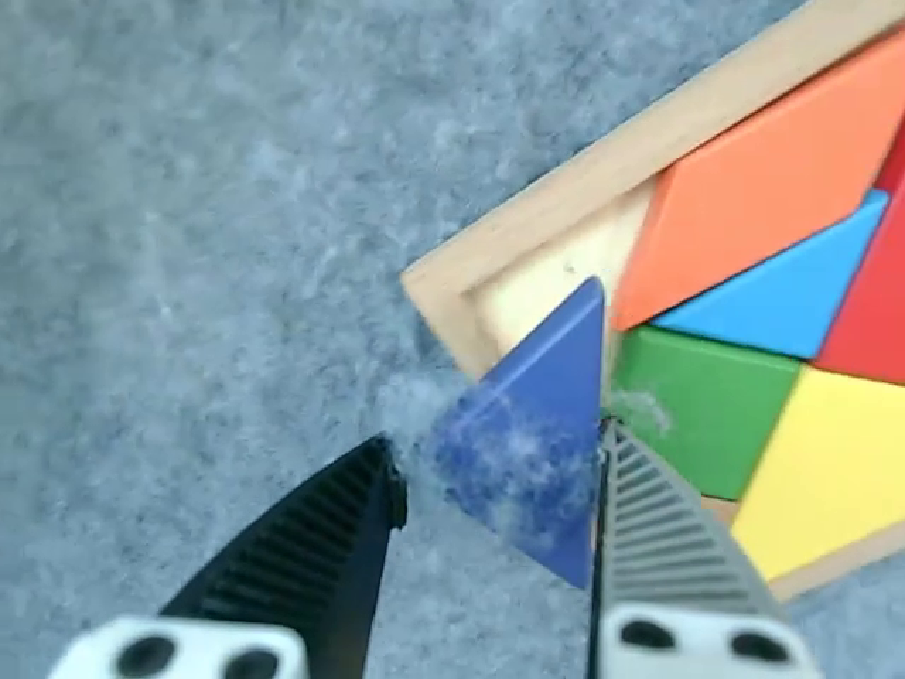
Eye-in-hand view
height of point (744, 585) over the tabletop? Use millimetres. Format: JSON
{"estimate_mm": 66}
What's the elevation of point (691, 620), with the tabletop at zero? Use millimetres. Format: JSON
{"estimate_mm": 73}
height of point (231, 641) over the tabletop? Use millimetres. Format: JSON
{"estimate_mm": 77}
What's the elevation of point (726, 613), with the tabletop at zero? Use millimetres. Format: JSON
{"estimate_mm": 71}
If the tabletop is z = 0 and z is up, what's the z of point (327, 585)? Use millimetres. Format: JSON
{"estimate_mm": 61}
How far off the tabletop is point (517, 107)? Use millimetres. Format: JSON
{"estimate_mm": 0}
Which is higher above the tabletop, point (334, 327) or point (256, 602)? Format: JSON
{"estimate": "point (256, 602)"}
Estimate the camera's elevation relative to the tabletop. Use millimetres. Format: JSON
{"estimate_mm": 130}
